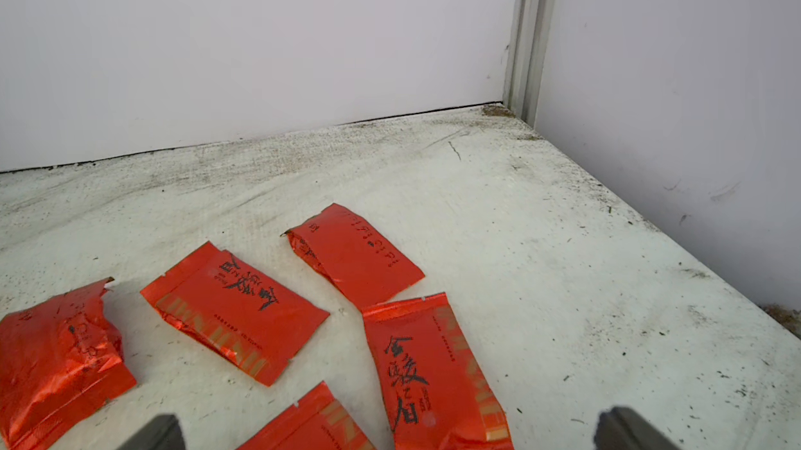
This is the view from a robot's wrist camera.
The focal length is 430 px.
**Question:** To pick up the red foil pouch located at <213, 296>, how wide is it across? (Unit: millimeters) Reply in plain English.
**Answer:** My estimate is 52 mm.

